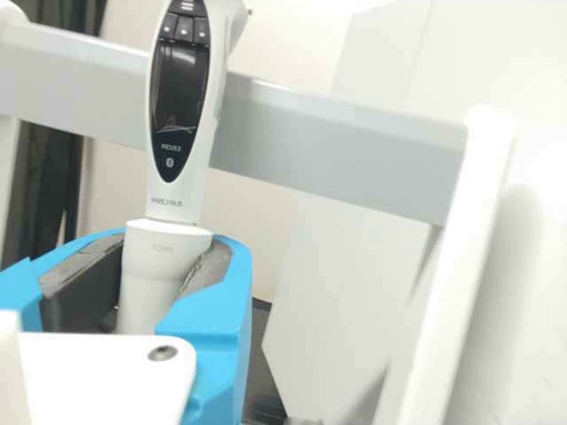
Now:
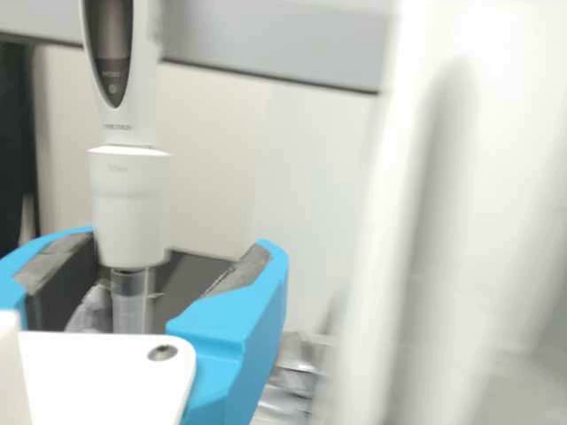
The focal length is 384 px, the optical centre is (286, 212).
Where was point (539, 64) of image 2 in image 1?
out of view
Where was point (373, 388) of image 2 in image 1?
out of view
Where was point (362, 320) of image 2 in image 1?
out of view
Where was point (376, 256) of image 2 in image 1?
[417, 398]
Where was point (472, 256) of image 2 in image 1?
[517, 401]
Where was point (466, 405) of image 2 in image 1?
out of view
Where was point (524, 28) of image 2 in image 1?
out of view
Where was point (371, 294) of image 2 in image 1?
out of view
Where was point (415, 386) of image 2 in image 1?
out of view
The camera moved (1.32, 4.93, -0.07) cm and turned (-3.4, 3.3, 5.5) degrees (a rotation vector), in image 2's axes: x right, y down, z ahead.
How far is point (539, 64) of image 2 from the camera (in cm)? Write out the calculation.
In image 1: out of view, so can't triangulate
Depth ≈ 18.1 cm
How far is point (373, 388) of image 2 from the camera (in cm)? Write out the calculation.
In image 1: out of view, so can't triangulate
Depth ≈ 19.9 cm
